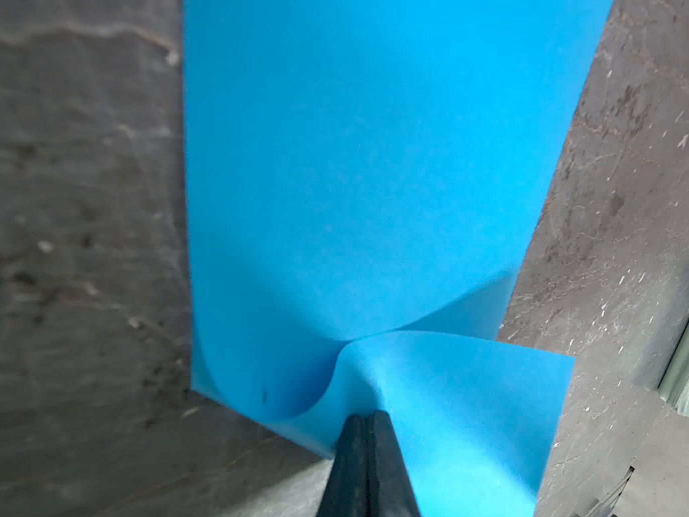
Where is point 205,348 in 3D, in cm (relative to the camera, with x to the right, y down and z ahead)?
(-2.5, 1.5, 6.4)

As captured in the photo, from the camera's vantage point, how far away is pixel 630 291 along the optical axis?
19.5 centimetres

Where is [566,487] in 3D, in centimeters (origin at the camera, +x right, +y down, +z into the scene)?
(19.8, 18.9, 29.3)

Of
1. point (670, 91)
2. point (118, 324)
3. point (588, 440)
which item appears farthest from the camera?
point (588, 440)

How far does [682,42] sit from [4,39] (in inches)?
7.81

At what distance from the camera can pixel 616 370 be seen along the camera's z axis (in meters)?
0.249

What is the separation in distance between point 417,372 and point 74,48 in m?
0.093

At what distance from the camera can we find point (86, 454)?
2.42 inches

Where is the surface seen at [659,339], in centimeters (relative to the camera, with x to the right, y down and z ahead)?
(29.8, 7.1, 29.9)

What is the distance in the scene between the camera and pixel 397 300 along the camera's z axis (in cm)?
8.5

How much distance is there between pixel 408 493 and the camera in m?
0.069

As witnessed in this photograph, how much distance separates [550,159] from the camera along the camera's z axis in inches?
3.80

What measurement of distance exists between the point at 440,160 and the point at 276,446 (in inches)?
2.94

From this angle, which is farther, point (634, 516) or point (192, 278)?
point (634, 516)

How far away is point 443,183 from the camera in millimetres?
78

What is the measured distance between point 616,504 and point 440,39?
2.720 ft

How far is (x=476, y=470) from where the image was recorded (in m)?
0.099

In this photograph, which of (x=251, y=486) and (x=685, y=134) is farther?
(x=685, y=134)

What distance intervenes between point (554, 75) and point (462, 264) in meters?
0.053

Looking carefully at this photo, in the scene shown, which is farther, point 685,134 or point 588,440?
point 588,440

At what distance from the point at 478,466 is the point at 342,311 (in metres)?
0.064

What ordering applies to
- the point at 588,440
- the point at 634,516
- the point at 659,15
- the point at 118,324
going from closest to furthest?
the point at 118,324 < the point at 659,15 < the point at 588,440 < the point at 634,516

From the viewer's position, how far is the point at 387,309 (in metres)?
0.085
